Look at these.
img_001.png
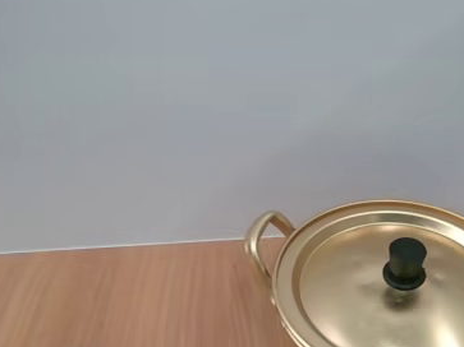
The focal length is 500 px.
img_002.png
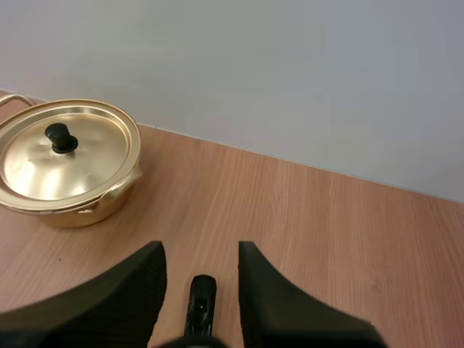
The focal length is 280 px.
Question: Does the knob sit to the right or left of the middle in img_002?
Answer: left

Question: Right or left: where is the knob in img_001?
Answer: right

